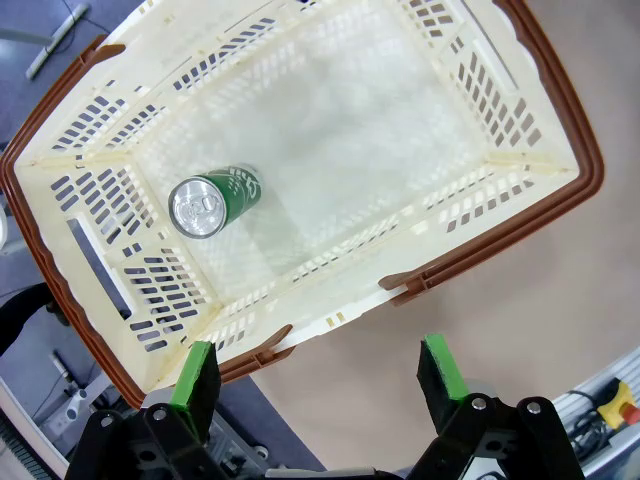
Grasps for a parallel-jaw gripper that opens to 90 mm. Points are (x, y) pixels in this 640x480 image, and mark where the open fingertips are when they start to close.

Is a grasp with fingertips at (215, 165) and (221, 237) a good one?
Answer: Yes

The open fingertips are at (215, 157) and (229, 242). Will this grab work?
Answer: Yes

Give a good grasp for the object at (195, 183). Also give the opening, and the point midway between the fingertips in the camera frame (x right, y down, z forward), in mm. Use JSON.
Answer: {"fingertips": [[197, 164], [225, 240]], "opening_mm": 72, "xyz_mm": [-94, -39, 307]}

